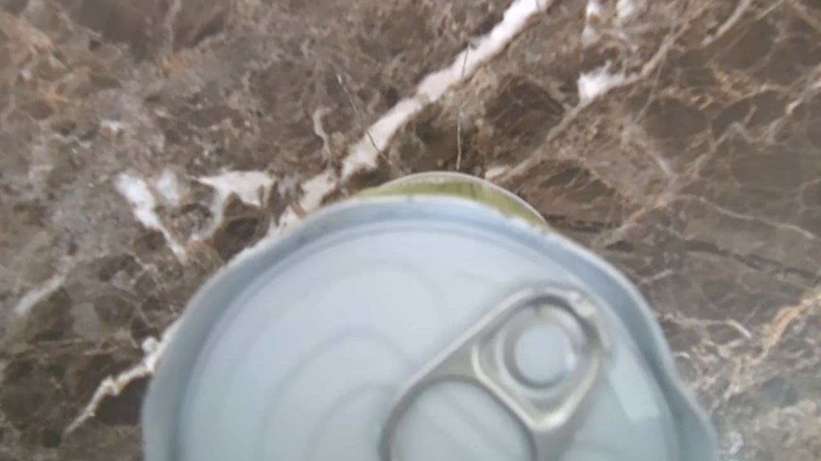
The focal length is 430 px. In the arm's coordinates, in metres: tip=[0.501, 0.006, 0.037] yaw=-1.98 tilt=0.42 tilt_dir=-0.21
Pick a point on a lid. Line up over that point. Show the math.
Lid: at (417, 404)
Spot straight below the gripper: (435, 379)
Gap right in the image ≈ 0.002 m
Gap up in the image ≈ 0.027 m, after correcting for the viewing angle (in raw pixels, the point is below the landing spot)
Image right, in the arm's axes = (cos(yaw), sin(yaw)) = (cos(-1.98), sin(-1.98)) = (-0.398, -0.917)
Image up, in the arm's axes = (-sin(yaw), cos(yaw)) = (0.917, -0.398)
Move = gap right × image right + gap up × image up = 0.002 × (-0.398, -0.917) + 0.027 × (0.917, -0.398) = (0.024, -0.013) m
Target = tip + move = (0.501, 0.006) + (0.024, -0.013) = (0.525, -0.007) m
Distance to move = √(0.024² + (-0.013)²) = 0.027 m
Lined up before moving (within 0.02 m)? 0.027 ≥ 0.02, so no
